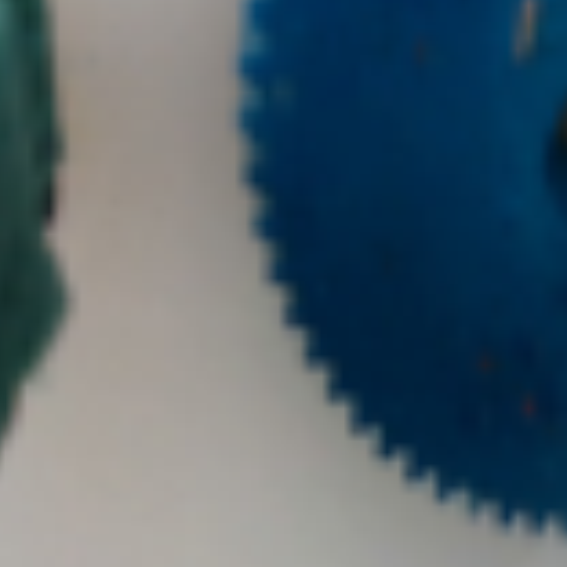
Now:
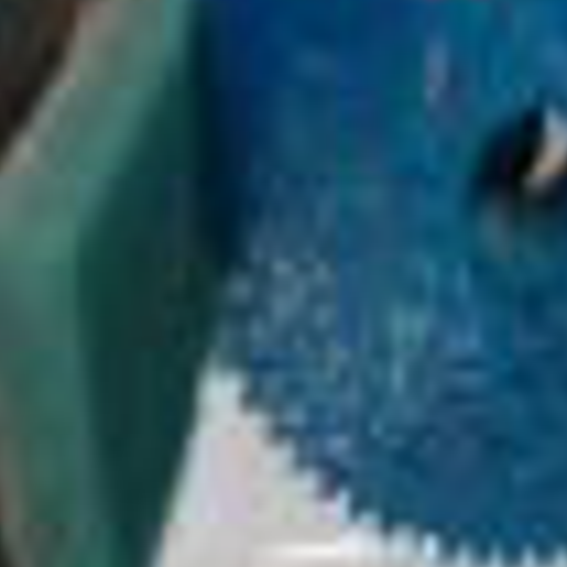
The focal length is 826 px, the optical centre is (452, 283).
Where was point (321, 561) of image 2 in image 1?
out of view
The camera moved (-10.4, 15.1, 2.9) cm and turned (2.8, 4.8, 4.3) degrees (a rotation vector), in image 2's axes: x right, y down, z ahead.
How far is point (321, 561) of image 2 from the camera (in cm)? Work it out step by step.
Same point in image 1: out of view, so can't triangulate
Depth ≈ 29.4 cm
